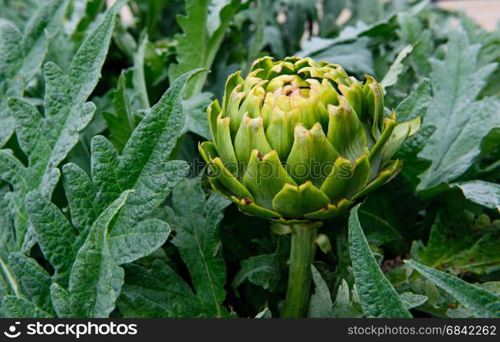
What's the minimum gripper opening that fits around the artichoke?
=> 10.5 cm
